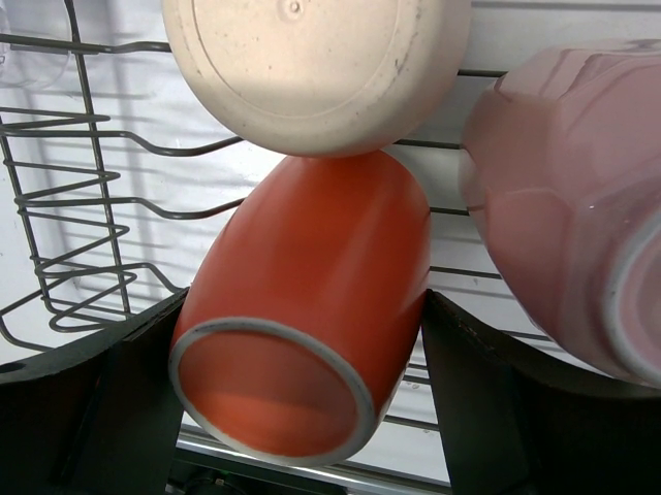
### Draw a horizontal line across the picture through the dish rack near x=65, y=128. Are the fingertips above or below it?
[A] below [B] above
A

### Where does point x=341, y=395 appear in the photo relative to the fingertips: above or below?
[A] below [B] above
A

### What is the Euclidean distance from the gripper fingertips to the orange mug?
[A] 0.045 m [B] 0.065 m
B

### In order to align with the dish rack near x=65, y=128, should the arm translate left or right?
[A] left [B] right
A

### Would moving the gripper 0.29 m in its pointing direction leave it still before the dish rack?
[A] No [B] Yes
A

